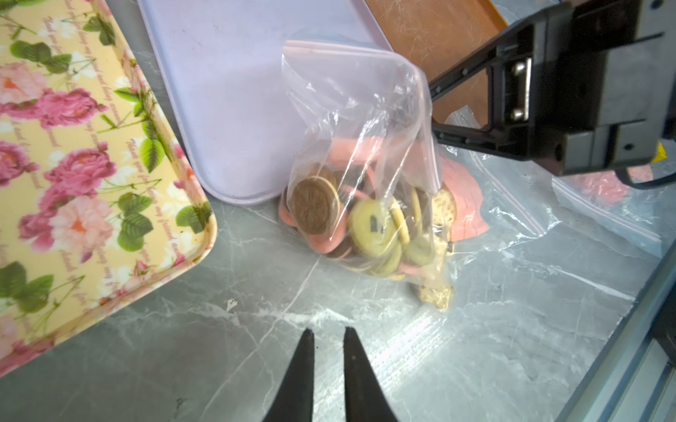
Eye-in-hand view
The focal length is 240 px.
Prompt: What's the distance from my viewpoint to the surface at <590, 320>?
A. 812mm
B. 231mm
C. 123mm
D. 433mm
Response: B

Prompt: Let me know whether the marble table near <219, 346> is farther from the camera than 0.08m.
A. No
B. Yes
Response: B

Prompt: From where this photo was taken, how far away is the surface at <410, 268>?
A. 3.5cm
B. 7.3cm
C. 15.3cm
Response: C

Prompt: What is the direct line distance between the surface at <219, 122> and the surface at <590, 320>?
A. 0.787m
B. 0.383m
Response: B

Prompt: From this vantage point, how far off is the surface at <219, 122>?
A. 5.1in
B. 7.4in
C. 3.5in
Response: B

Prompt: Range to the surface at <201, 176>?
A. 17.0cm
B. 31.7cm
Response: A

